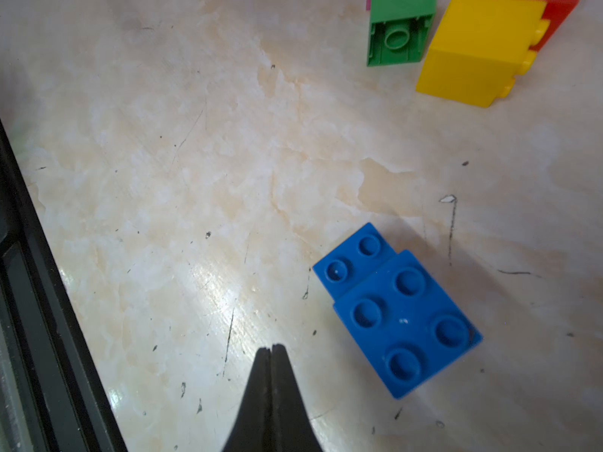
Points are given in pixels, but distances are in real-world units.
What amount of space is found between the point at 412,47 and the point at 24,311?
0.34 meters

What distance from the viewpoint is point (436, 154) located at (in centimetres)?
15.2

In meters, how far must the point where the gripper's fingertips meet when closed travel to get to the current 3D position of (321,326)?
0.05

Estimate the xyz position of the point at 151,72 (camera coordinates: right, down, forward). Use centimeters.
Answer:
(-13.5, -12.8, 20.8)

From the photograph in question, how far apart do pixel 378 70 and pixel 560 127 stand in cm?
9.7

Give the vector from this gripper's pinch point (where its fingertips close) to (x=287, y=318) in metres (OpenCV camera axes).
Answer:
(0.002, 0.003, 0.053)

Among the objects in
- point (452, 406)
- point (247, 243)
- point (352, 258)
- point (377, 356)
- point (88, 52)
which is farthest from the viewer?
point (88, 52)

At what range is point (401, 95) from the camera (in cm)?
16.3

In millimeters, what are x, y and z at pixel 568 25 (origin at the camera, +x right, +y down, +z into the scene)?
(144, -102, 153)

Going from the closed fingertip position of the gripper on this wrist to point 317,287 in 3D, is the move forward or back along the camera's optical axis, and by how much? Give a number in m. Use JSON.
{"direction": "forward", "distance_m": 0.053}

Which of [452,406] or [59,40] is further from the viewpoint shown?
[59,40]

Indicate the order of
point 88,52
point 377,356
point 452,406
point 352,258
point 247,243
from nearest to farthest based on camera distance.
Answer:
point 377,356
point 352,258
point 452,406
point 247,243
point 88,52

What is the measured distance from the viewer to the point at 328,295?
0.485 feet

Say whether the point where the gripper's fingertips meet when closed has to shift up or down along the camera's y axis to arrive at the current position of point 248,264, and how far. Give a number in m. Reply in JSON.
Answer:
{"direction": "up", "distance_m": 0.025}

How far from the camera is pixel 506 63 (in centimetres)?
12.5

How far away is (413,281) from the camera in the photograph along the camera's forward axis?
0.290ft

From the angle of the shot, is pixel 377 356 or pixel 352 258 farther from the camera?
pixel 352 258

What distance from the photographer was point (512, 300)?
0.13 meters

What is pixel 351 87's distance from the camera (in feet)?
0.56

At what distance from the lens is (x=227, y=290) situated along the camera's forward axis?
0.16 meters

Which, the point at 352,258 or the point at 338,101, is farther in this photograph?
the point at 338,101

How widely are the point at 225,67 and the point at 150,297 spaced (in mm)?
173

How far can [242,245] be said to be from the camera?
0.533 ft

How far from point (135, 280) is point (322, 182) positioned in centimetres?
14.8

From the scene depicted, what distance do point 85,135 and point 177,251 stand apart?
0.502 ft

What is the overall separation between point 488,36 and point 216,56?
179 mm

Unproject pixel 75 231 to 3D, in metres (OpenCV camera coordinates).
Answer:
(-0.190, 0.004, 0.191)
